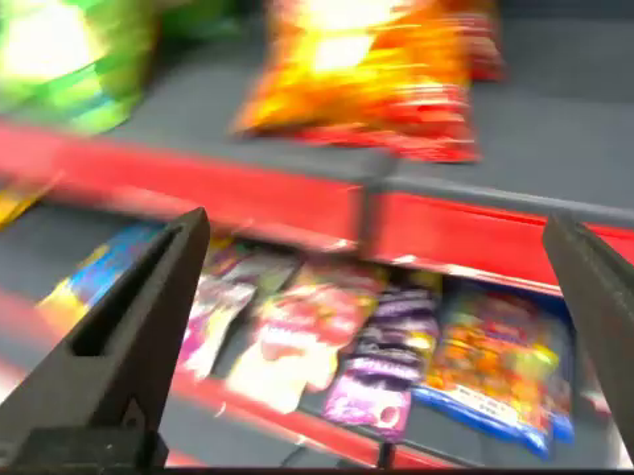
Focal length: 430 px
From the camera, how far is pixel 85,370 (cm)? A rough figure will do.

7

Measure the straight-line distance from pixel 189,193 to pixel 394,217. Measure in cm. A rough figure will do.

15

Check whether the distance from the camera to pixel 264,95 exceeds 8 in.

Yep.

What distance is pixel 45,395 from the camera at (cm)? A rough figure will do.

7

